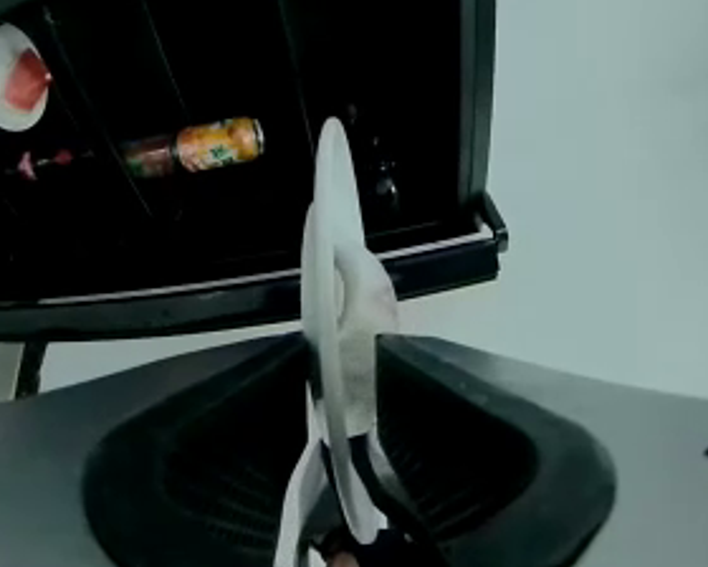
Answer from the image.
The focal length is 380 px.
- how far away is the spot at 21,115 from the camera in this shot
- roughly 37.5 cm
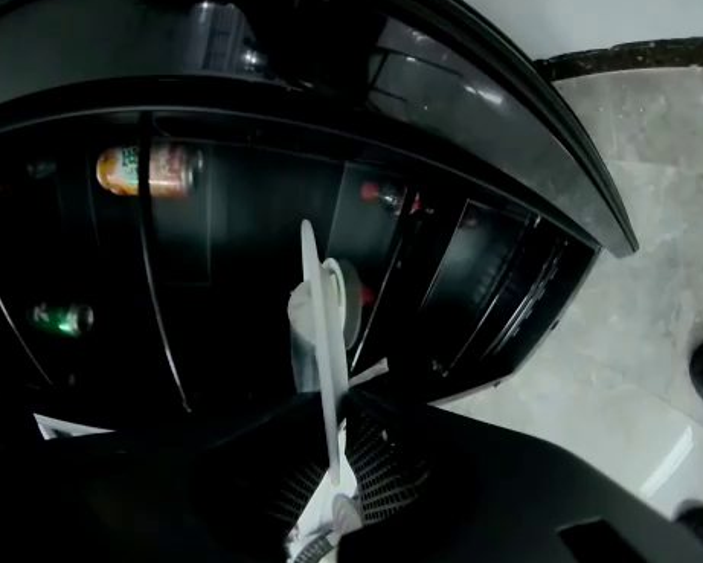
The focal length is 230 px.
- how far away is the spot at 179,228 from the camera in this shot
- roughly 30.3 cm
